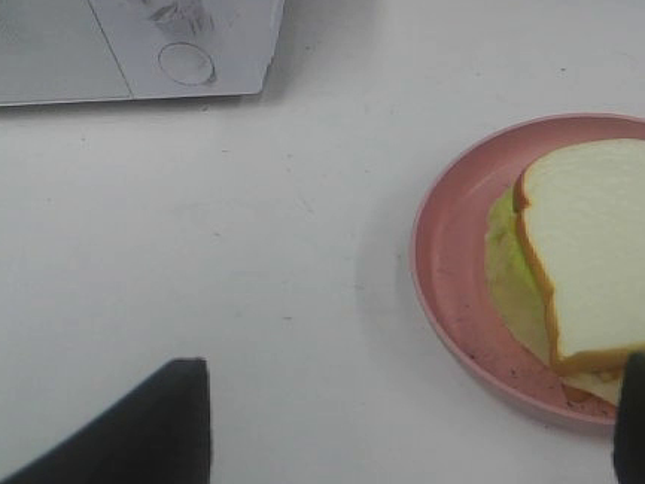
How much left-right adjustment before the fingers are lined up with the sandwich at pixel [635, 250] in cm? Just about 12 centimetres right.
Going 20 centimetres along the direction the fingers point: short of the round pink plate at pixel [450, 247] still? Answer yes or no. Yes
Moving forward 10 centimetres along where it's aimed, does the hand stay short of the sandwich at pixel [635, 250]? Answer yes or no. Yes
